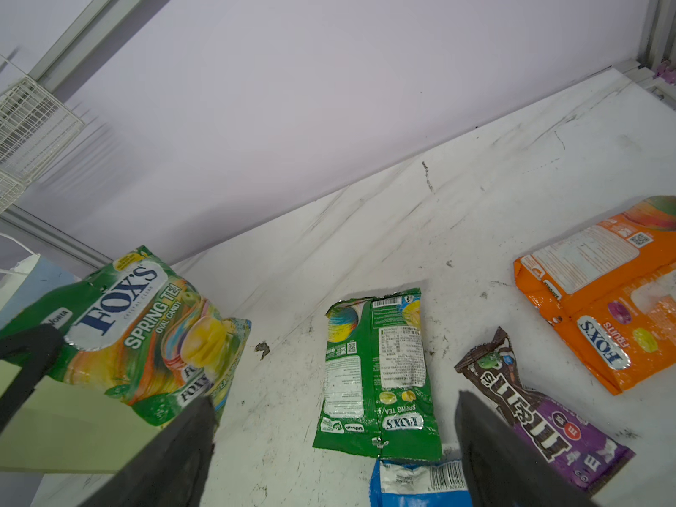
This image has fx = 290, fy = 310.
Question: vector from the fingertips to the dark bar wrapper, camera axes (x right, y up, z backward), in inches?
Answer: 7.4, -3.7, -4.7

